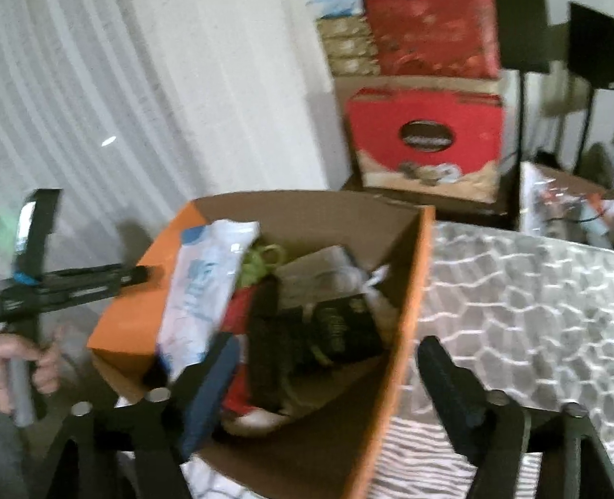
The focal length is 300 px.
(1) In the actual world, point (138, 354) is how far from point (191, 189)? Measure in centimetres.
Solution: 29.0
(2) What's the spatial distance between point (558, 139) and point (388, 313)? Measure in centimetres.
Solution: 103.6
(3) Any idea how far point (262, 456) is from point (306, 174)? Measure in centimetres.
Solution: 52.1
